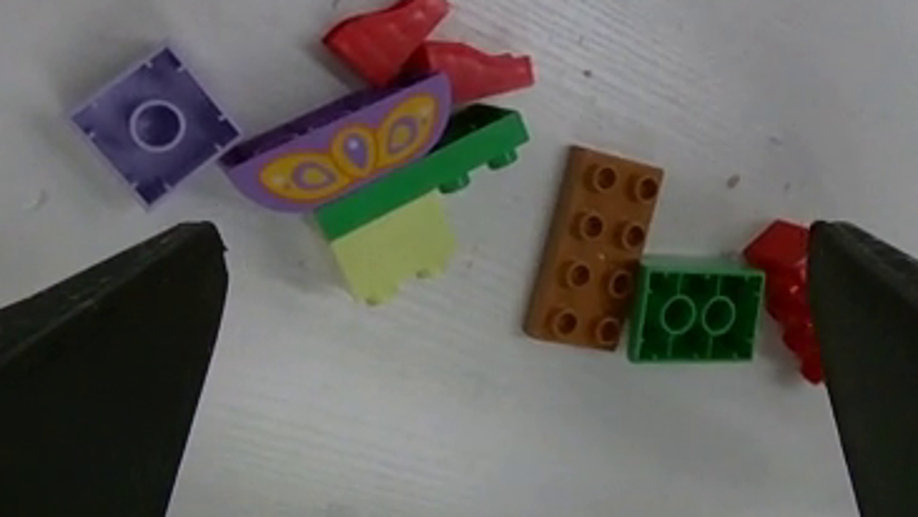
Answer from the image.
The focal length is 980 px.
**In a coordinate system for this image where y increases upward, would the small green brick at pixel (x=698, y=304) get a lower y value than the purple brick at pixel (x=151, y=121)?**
Yes.

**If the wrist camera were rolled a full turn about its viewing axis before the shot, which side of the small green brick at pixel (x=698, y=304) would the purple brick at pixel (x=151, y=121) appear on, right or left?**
Left.

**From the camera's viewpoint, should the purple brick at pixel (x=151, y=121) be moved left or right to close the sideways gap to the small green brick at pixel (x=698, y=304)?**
Right.

